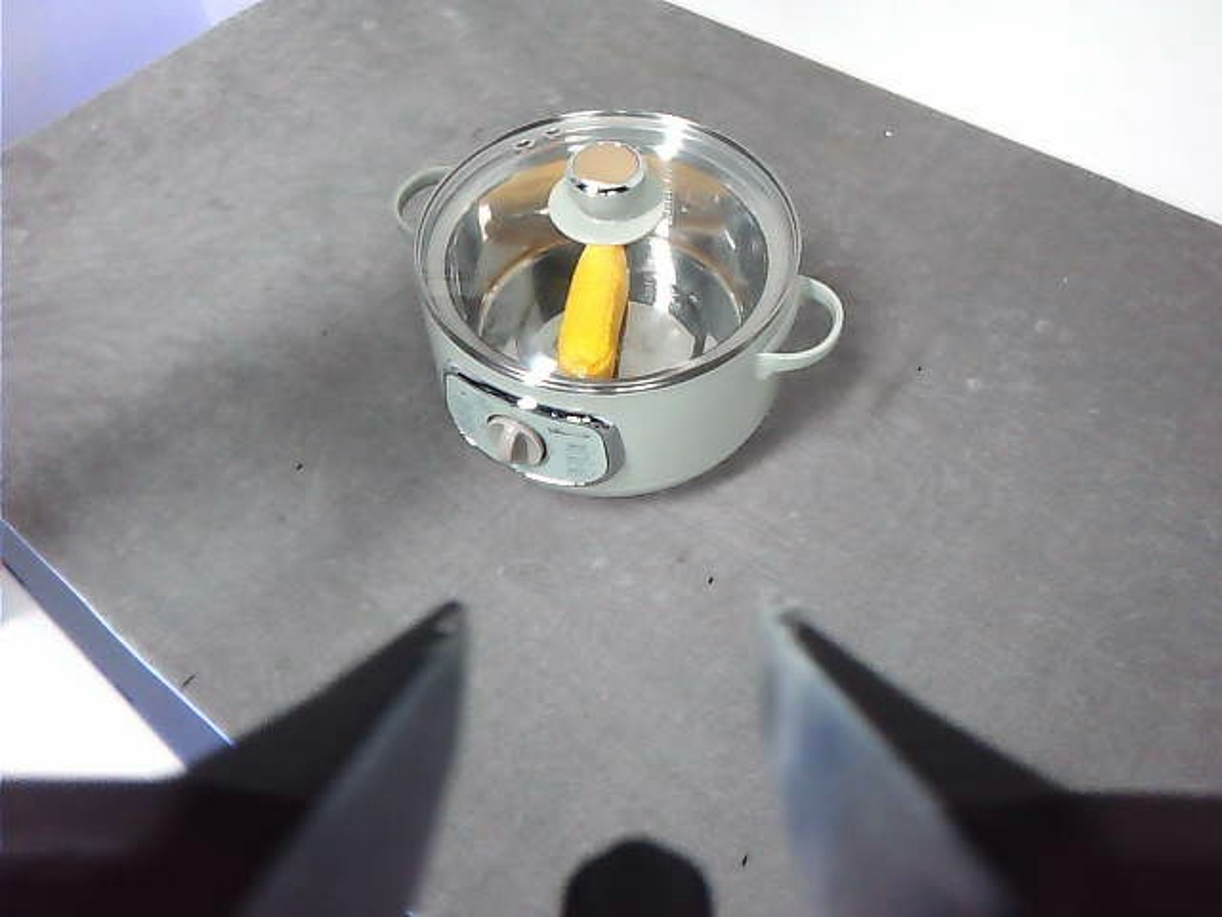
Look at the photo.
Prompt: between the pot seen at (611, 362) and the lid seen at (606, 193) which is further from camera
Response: the pot

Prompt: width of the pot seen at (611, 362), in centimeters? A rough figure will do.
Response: roughly 24 cm

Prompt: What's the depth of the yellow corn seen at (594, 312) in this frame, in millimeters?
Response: roughly 563 mm

